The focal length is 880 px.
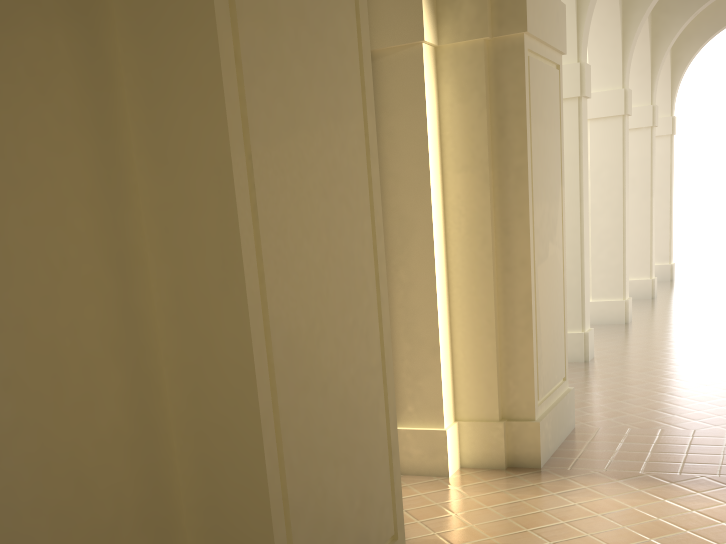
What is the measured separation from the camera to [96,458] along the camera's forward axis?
325 centimetres

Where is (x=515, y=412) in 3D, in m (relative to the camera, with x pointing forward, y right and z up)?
(7.72, 1.36, -1.23)

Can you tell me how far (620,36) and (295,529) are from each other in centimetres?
1379

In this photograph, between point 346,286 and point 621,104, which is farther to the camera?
point 621,104

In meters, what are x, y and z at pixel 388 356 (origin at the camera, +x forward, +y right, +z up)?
(4.71, 0.14, -0.45)

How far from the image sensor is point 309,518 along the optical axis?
12.5 feet

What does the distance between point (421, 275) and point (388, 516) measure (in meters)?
3.21

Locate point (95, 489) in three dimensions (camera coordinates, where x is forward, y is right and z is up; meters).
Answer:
(3.22, -1.02, -0.81)

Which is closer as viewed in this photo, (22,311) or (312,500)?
(22,311)

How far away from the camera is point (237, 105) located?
11.5 feet

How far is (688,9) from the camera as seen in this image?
62.3ft

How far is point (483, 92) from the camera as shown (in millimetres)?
7523

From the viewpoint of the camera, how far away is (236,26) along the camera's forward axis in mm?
3544

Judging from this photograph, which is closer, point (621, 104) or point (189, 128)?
point (189, 128)

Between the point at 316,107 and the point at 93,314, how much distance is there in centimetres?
142

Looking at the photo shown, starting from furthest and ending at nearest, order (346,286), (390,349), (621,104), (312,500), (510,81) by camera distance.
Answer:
(621,104)
(510,81)
(390,349)
(346,286)
(312,500)

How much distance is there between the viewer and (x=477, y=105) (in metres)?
7.55

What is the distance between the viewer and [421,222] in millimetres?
7509

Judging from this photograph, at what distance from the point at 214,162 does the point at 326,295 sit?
0.90 metres

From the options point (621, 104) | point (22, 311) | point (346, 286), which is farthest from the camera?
point (621, 104)

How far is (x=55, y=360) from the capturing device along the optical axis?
10.2ft

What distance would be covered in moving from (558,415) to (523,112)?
9.07 feet

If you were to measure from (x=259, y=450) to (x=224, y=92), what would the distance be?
1.37 metres
